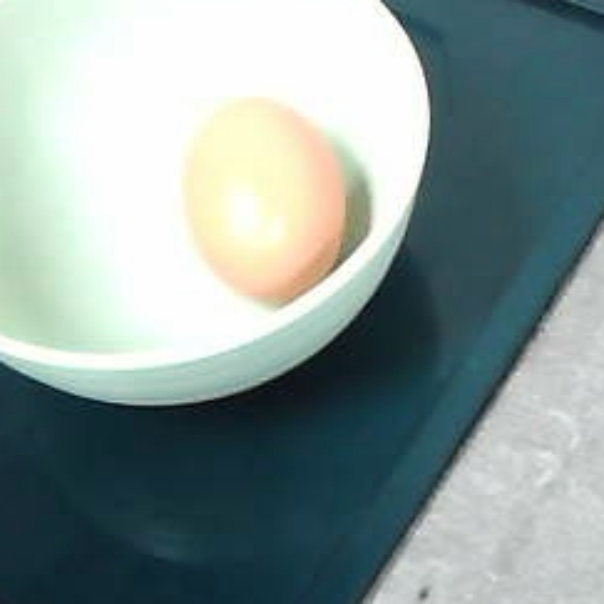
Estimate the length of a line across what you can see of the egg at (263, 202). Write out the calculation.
Actual size ≈ 4.5 cm
Endpoints: (182, 202), (351, 202)
Size in the image = 351 − 182 = 169 px
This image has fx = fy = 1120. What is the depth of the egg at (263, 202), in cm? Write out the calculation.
Distance = focal length × actual size ÷ size in the image = 1120 × 4.5 ÷ 169 = 29.8 cm
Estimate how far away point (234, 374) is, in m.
0.251
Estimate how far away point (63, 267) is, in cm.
30.3
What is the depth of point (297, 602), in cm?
27.5
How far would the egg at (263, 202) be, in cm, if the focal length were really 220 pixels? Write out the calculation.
Distance = focal length × actual size ÷ size in the image = 220 × 4.5 ÷ 169 = 5.9 cm
